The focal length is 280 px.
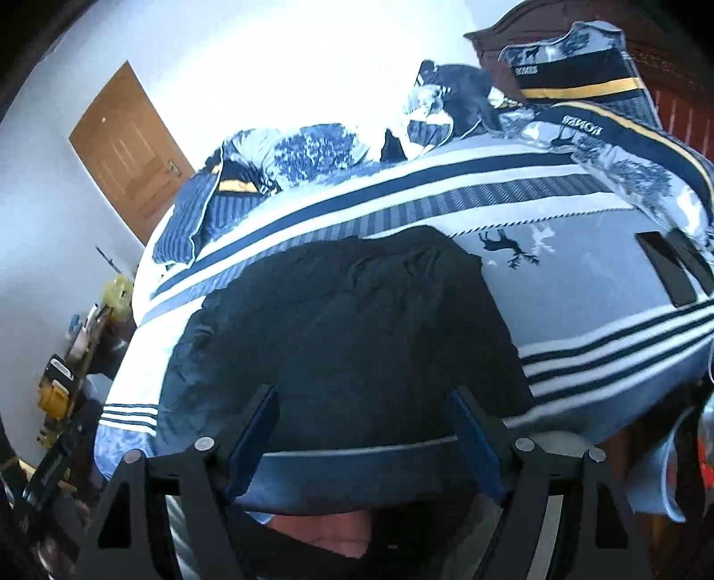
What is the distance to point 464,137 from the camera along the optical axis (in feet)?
2.37

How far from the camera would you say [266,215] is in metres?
0.85

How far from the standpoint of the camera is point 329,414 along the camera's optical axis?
0.27 meters

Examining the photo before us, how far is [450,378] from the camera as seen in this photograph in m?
0.24

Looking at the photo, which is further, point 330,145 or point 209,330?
point 330,145

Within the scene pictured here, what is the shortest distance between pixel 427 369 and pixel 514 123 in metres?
1.02

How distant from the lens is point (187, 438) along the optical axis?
310 mm

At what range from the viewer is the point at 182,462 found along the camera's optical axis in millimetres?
65

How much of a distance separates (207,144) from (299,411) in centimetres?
220.7

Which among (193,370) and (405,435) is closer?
(405,435)

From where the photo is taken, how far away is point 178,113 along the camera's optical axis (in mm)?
1297

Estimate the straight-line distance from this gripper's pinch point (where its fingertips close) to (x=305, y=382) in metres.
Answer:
0.16

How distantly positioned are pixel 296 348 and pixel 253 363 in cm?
6.0

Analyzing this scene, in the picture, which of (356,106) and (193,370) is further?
(356,106)

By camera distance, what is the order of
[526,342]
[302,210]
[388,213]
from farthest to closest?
[302,210] → [388,213] → [526,342]

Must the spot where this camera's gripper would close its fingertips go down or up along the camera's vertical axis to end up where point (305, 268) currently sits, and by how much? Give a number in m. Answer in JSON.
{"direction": "up", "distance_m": 0.099}

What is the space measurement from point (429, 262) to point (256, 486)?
0.39 metres

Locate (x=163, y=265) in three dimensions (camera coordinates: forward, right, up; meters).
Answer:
(1.003, -0.901, 0.224)

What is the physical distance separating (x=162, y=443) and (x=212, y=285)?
1.540ft

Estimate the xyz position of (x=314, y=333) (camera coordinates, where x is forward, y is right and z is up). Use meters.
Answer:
(0.298, -0.052, -0.021)

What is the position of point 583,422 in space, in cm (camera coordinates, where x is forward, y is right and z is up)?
(20.6, 23.9, -11.6)

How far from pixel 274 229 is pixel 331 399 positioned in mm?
611

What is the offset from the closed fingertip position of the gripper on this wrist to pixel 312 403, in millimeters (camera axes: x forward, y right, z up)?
(146, -52, -58)

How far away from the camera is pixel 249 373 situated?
0.980 feet

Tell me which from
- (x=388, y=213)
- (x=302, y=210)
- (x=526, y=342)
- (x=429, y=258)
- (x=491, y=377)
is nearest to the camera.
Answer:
(x=491, y=377)

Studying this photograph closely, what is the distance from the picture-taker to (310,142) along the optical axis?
808mm

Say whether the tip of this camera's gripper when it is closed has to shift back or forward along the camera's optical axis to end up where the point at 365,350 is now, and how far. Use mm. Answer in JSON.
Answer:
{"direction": "forward", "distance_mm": 144}
